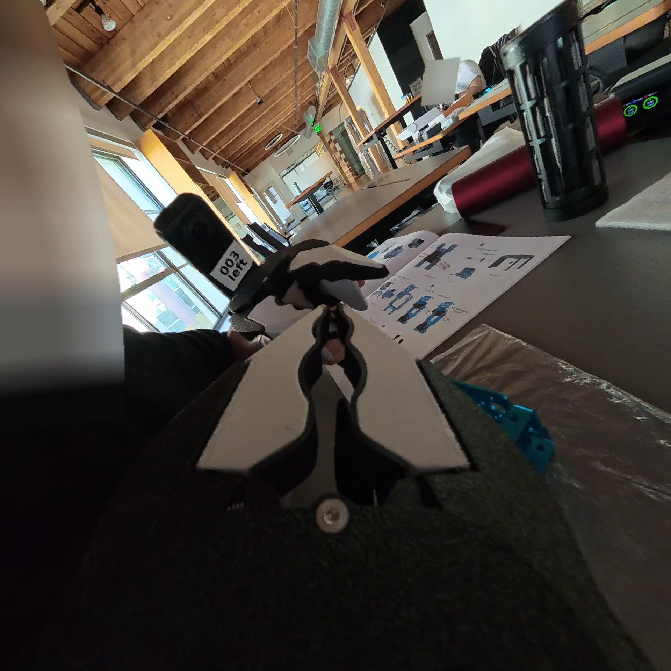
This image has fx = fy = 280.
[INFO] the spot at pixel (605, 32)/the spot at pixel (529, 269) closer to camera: The spot at pixel (529, 269)
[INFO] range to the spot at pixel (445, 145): 2425 mm
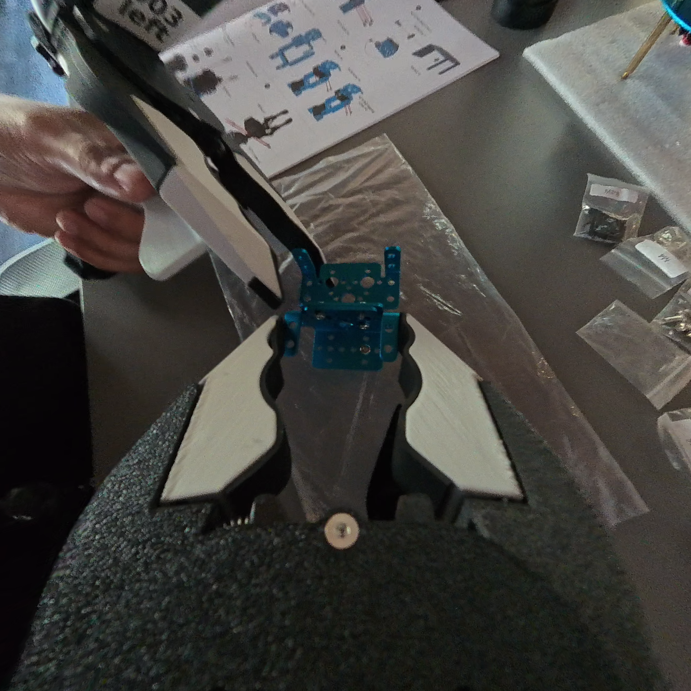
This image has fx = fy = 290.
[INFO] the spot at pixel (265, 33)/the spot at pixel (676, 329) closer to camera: The spot at pixel (676, 329)
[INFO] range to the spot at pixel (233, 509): 64 mm
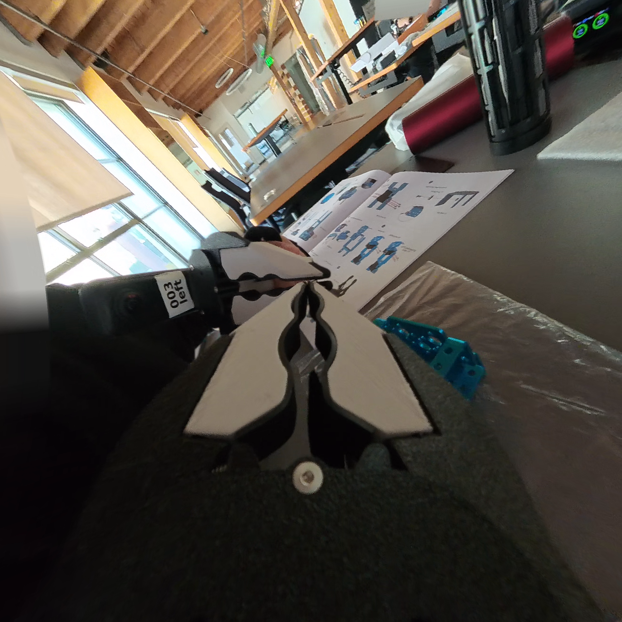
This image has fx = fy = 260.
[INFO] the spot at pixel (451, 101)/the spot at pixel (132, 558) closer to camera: The spot at pixel (132, 558)
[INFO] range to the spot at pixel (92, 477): 216 mm
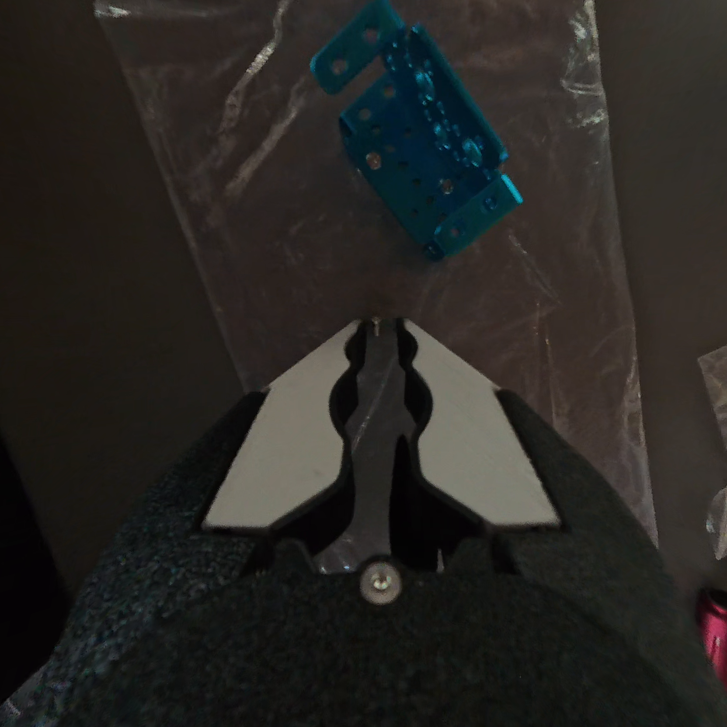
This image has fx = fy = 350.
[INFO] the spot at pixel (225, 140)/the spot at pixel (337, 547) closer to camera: The spot at pixel (225, 140)
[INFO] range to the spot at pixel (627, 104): 130 mm
